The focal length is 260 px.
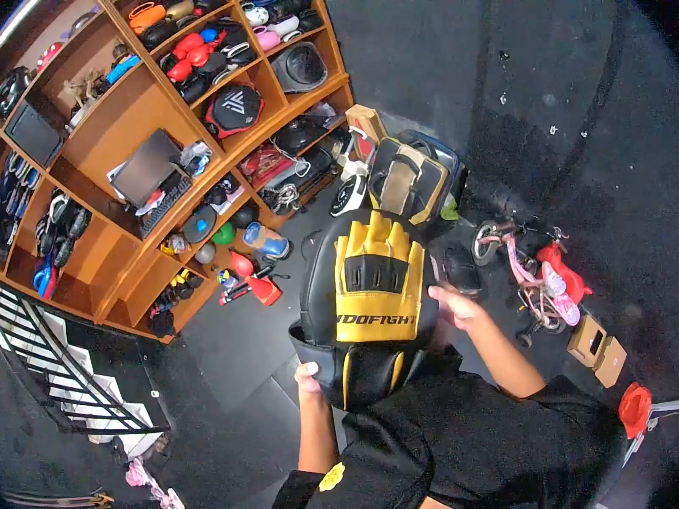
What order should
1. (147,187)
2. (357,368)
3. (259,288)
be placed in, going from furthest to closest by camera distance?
1. (259,288)
2. (147,187)
3. (357,368)

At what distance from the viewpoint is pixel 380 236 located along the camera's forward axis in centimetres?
40.5

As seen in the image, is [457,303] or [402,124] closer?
[457,303]

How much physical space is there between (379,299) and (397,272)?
0.05 metres

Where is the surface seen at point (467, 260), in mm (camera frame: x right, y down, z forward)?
(808, 36, 1508)

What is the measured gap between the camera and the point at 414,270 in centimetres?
40.9

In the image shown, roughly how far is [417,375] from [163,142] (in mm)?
1657

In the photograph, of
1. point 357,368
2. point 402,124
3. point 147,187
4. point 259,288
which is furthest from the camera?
point 259,288

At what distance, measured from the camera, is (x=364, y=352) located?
1.308ft

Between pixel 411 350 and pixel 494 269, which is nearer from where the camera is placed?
pixel 411 350

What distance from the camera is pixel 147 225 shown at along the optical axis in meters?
1.23

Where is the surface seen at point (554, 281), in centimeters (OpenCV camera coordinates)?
(111.2, 12.7, 100.8)

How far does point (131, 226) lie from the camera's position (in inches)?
47.56

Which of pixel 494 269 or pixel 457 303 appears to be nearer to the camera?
pixel 457 303

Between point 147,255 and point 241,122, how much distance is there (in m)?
0.98

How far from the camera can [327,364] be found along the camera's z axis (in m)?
0.39

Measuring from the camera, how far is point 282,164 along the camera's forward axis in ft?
5.73

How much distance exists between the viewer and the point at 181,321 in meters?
1.79

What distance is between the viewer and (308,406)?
442 millimetres

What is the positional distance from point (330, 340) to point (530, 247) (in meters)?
1.36

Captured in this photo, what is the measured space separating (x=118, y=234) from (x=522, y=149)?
2.32 meters

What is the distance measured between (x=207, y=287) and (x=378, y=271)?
1860 millimetres

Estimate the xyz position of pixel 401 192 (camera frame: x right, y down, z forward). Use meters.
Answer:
(0.361, -0.360, 1.473)
